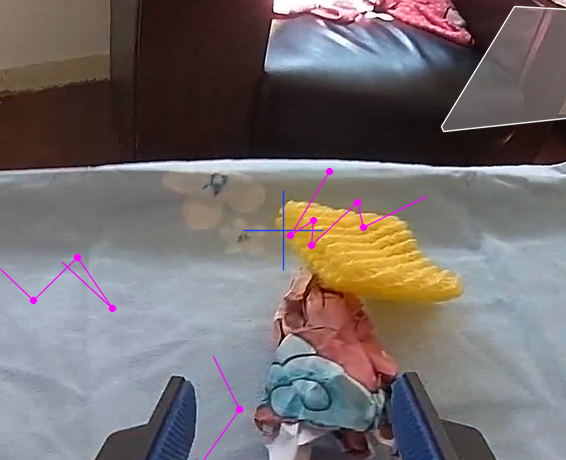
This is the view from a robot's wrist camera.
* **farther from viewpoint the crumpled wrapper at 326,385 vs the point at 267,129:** The point at 267,129
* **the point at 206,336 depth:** 7.3 inches
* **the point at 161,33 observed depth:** 22.9 inches
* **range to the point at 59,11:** 44.1 inches
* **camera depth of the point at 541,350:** 8.3 inches
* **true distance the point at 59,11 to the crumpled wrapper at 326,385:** 51.9 inches
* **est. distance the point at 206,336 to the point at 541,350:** 6.3 inches
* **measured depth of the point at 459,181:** 10.9 inches
